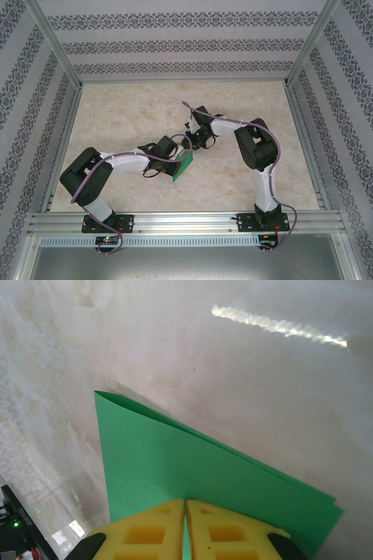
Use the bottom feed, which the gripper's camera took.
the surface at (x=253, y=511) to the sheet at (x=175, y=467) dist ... 1.2 in
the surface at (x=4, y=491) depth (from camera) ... 15.8 in
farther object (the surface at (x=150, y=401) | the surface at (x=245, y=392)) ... the surface at (x=150, y=401)
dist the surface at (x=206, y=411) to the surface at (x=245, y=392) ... 0.6 in
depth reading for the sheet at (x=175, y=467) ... 3.4 in
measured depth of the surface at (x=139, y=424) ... 3.6 in
